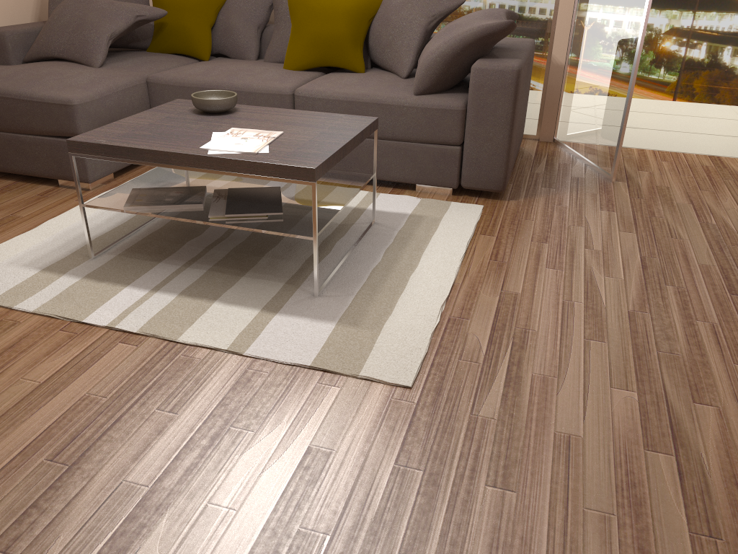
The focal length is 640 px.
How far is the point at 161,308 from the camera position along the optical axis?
2535 millimetres

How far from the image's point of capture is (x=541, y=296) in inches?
106

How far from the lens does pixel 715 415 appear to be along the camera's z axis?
6.66 feet

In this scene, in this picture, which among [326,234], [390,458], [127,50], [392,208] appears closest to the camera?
[390,458]

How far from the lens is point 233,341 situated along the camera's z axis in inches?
91.8

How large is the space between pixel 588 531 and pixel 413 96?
262 cm

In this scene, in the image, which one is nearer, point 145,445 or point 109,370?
point 145,445

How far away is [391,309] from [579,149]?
2.57 metres

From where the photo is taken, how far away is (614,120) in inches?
158

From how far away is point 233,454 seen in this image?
183 centimetres

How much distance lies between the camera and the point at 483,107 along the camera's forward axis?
3.48 metres

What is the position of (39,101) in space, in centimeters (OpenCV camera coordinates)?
(-182, -97, 352)

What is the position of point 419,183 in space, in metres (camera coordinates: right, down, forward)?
(0.30, -0.55, 3.78)

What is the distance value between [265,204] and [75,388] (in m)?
1.10

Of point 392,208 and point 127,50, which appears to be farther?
point 127,50

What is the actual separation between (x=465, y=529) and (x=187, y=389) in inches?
39.5

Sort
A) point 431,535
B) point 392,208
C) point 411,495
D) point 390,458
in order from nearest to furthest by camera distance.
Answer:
point 431,535 → point 411,495 → point 390,458 → point 392,208

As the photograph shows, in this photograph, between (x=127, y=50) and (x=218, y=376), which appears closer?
(x=218, y=376)

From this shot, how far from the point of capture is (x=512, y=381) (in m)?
2.17

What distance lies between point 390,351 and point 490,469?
63cm

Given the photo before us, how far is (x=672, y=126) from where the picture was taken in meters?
5.36

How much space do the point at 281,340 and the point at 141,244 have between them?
112 centimetres

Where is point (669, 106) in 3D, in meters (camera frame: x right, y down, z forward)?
(2.85, -1.62, 6.07)
